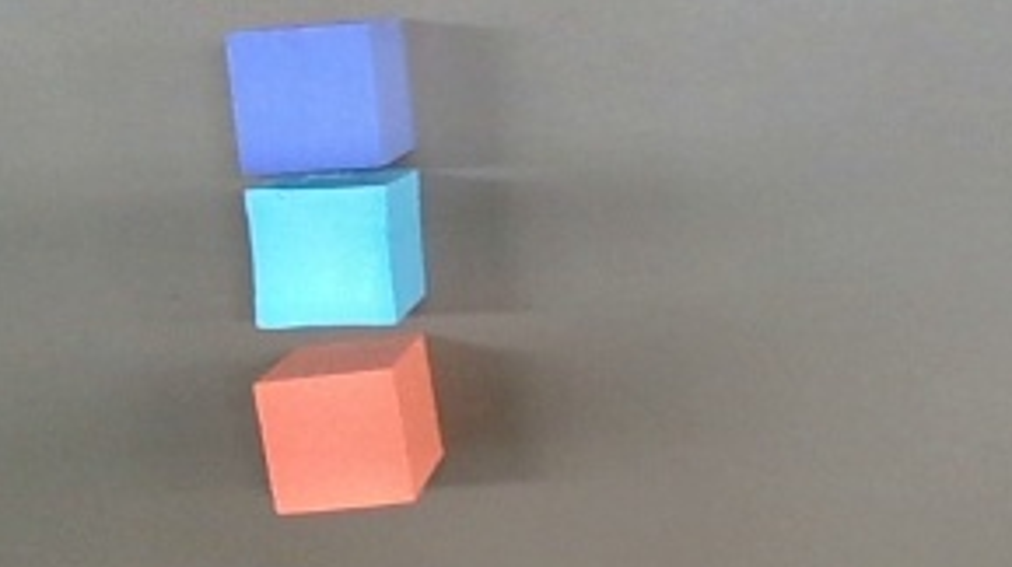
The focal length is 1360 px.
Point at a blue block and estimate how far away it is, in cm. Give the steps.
Position in the image: (320, 92)
Endpoints: (314, 27), (328, 170)
Span in pixels = sqrt((328 - 314)**2 + (170 - 27)**2) = 144 px
Physical span ~ 6.1 cm
Depth = focal length * physical span / span in pixels = 1360 * 6.1 / 144 = 57.6 cm
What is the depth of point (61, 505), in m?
0.667
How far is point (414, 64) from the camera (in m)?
0.613
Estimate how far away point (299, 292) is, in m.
0.571
